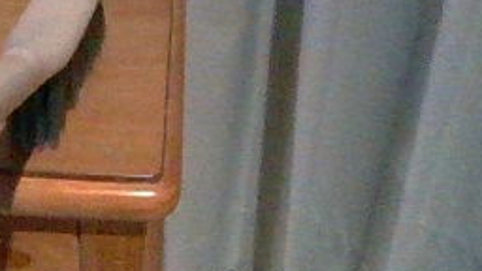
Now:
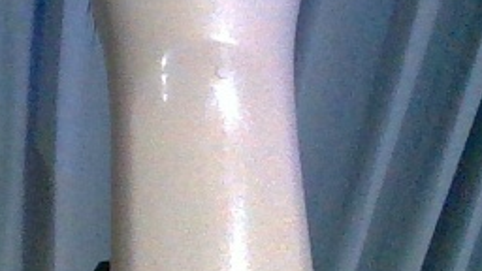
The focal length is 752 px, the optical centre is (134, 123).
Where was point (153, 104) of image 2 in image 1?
out of view
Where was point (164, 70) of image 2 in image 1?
out of view
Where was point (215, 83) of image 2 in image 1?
moved
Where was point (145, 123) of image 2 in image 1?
moved
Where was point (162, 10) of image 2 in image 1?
out of view
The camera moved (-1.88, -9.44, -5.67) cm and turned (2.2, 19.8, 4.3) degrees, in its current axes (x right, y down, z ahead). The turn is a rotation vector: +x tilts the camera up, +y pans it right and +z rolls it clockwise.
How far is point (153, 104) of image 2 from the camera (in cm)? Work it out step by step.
In image 1: out of view, so can't triangulate
Depth by eye ≈ 8.3 cm
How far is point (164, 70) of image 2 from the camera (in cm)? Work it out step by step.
In image 1: out of view, so can't triangulate
Depth by eye ≈ 8.4 cm
